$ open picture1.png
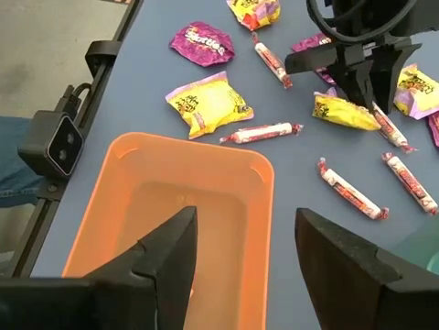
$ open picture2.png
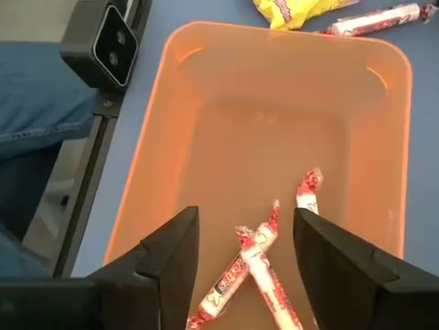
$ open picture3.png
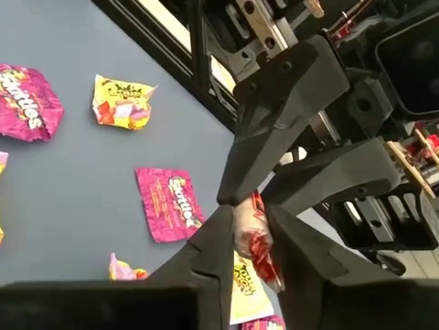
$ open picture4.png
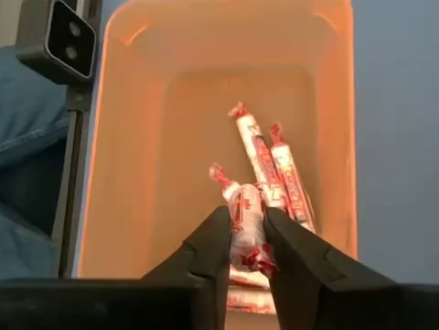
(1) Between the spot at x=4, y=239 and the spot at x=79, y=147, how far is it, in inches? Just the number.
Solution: 13.3
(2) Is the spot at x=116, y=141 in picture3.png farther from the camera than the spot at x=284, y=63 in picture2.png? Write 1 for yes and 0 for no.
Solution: 1
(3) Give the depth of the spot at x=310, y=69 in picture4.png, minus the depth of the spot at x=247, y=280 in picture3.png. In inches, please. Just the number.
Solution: -4.6
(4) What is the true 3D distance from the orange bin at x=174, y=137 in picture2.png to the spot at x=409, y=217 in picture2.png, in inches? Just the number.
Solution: 6.2
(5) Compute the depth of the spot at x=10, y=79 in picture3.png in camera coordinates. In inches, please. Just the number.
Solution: 10.1
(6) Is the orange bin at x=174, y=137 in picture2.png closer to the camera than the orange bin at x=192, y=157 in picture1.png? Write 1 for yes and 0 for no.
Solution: 1
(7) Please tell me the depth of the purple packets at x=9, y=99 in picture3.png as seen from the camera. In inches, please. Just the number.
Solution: 9.7
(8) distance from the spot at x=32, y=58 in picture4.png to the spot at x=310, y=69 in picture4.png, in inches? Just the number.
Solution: 7.2
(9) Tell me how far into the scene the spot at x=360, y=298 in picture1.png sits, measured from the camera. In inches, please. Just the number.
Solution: 2.6
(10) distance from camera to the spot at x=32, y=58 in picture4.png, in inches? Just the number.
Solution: 7.6
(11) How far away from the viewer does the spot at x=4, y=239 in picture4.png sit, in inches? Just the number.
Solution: 17.8
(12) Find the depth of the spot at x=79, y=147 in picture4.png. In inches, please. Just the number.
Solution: 9.1
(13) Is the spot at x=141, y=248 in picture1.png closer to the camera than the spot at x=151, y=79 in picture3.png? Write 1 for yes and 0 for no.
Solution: 1
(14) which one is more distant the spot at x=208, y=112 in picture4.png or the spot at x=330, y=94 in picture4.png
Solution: spot at x=208, y=112 in picture4.png
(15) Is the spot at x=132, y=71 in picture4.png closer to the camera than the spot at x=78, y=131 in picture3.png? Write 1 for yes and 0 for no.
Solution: 1
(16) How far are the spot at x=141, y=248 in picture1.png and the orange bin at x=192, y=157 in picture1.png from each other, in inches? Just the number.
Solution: 6.9
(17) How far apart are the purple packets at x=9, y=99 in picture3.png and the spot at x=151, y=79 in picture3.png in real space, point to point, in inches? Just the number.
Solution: 7.7
